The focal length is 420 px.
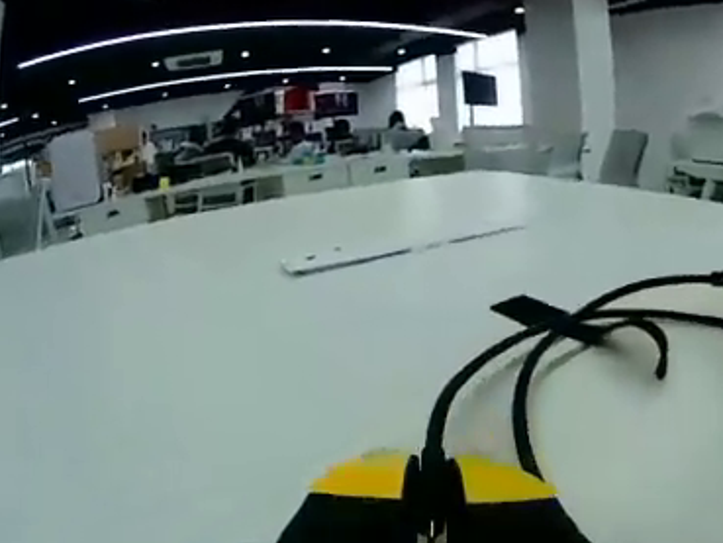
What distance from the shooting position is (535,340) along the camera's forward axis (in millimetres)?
224

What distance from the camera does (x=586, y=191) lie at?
0.742 metres

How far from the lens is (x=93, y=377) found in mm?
226

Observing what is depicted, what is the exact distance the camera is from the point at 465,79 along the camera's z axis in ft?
11.702

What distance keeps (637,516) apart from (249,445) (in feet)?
0.510

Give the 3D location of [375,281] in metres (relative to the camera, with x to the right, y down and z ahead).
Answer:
(0.012, 0.008, 0.354)

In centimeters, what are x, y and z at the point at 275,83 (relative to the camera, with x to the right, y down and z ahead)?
(-147.1, -297.7, 609.5)

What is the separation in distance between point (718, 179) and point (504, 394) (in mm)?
2152

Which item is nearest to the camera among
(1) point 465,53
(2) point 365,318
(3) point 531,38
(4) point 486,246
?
(2) point 365,318

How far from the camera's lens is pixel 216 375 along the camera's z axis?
227mm

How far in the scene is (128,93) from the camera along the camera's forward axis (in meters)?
5.423

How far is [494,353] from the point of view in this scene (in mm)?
207

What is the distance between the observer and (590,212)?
544 mm

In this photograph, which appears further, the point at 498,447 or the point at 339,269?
the point at 339,269

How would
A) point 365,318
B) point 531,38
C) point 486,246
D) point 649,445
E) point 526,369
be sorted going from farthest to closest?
point 531,38 → point 486,246 → point 365,318 → point 526,369 → point 649,445

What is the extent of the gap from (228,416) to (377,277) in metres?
0.206

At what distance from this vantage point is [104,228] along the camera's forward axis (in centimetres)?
191.4

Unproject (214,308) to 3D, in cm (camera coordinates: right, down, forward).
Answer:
(-12.3, 3.1, 32.9)

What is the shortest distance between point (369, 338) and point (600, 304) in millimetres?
151

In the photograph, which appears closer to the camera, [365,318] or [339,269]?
[365,318]

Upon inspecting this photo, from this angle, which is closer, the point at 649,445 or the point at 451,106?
the point at 649,445

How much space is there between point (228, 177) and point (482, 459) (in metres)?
2.481

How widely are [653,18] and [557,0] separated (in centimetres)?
154.8
